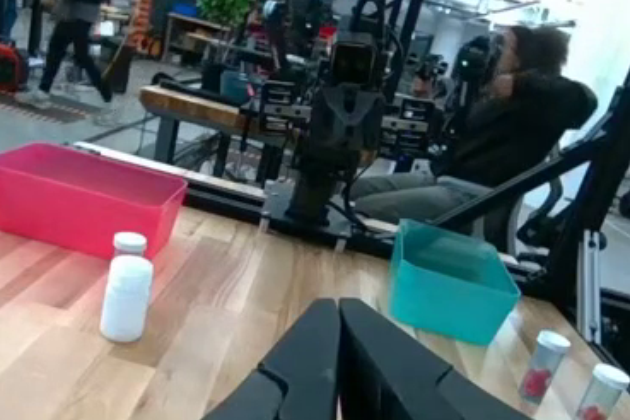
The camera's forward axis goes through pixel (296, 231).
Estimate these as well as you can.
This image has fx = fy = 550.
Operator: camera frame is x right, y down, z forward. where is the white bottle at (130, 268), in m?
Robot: (-0.126, 0.030, 0.422)
